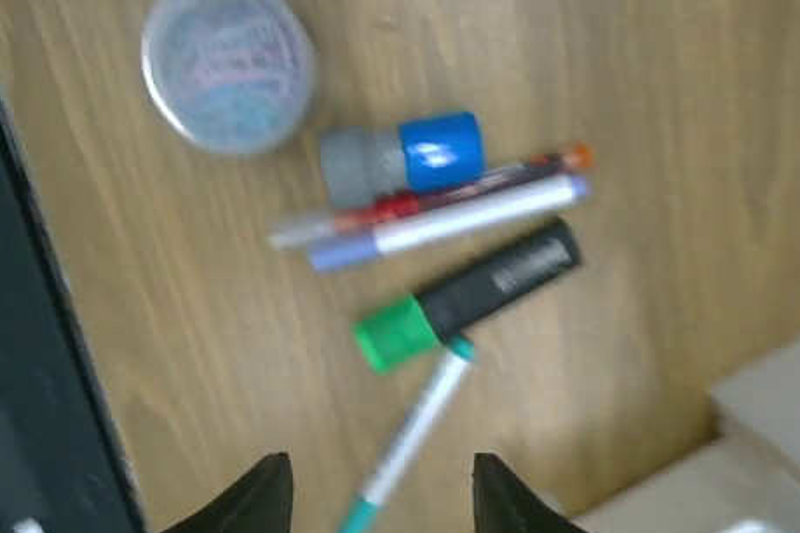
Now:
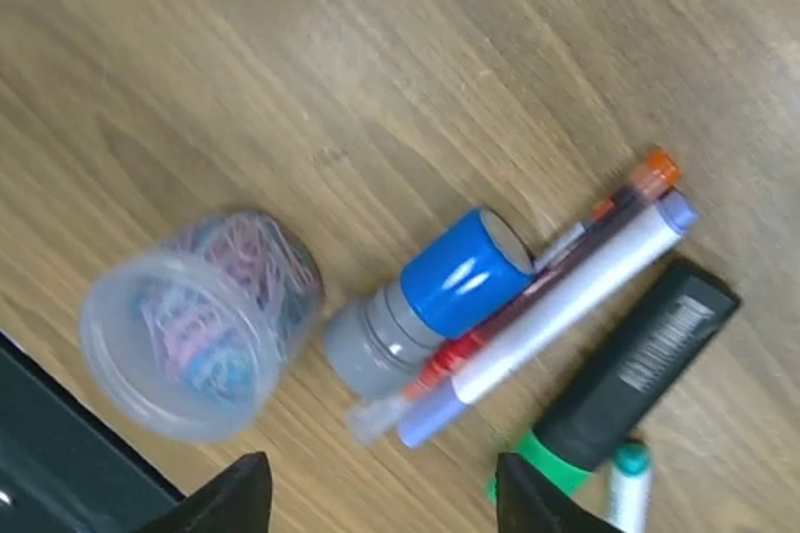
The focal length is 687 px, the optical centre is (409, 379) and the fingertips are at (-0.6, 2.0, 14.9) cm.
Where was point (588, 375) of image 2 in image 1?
[471, 268]
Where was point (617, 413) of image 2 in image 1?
[481, 299]
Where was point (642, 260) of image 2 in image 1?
[537, 207]
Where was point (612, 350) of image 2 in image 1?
[493, 258]
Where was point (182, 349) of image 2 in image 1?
[208, 75]
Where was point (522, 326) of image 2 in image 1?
[446, 213]
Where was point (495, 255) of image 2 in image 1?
[475, 148]
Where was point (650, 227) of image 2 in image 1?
[560, 184]
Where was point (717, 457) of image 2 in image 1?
[512, 375]
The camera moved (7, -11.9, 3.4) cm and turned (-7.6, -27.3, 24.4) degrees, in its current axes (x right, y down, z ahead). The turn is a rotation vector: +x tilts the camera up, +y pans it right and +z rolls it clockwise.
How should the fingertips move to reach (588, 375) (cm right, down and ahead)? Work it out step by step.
In image 1: (471, 268)
Lens distortion: small
Corrected for the turn = (471, 268) rotated by (7.6, 27.3, -24.4) degrees = (754, 50)
Disparity in y = 50 − 375 = -325 px
Pixels from centre = 50 − 379 = -329 px
Depth = (focal length × move down − pixels from centre × move ahead) / disparity = (687 × (-11.9) − (-329) × 3.4) / (-325) = (-8175.3 − (-1118.6)) / (-325) = -7056.7 / (-325) = 21.7 cm
Right of the camera = (x − centre x) × depth / focal length = (588 − 409) × 21.7 / 687 = 5.7 cm
Down from the camera = (y − centre y) × depth / focal length = (375 − 379) × 21.7 / 687 = -0.1 cm
Offset = (right, down, depth) − fingertips = (5.7, -0.1, 21.7) − (-0.6, 2.0, 14.9) = (6.3, -2.1, 6.8) cm
Between the fingers? no
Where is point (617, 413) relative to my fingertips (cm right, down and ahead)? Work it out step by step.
In image 1: (481, 299)
Lens distortion: small
Corrected for the turn = (481, 299) rotated by (7.6, 27.3, -24.4) degrees = (782, 77)
Disparity in y = 77 − 413 = -336 px
Pixels from centre = 77 − 379 = -302 px
Depth = (focal length × move down − pixels from centre × move ahead) / disparity = (687 × (-11.9) − (-302) × 3.4) / (-336) = (-8175.3 − (-1026.8)) / (-336) = -7148.5 / (-336) = 21.3 cm
Right of the camera = (x − centre x) × depth / focal length = (617 − 409) × 21.3 / 687 = 6.4 cm
Down from the camera = (y − centre y) × depth / focal length = (413 − 379) × 21.3 / 687 = 1.1 cm
Offset = (right, down, depth) − fingertips = (6.4, 1.1, 21.3) − (-0.6, 2.0, 14.9) = (7.0, -0.9, 6.4) cm
Between the fingers? no
